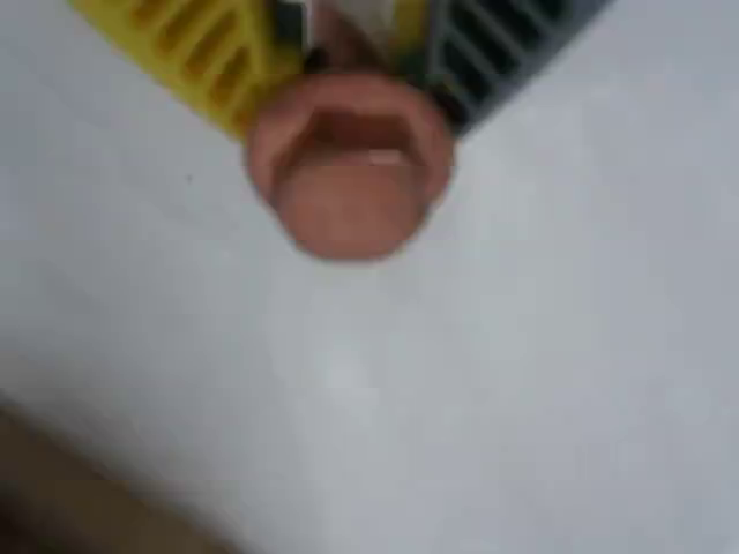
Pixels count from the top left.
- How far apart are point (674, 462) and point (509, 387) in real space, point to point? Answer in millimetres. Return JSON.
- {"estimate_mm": 111}
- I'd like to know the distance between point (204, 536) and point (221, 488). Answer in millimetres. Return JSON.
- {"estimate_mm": 25}
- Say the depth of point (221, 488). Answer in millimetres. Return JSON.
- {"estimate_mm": 294}
